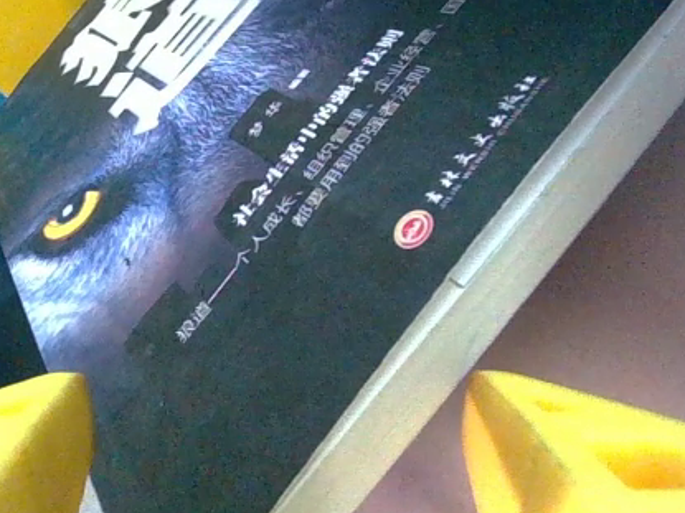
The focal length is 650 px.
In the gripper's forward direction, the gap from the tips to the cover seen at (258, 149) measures 4.6 centimeters.
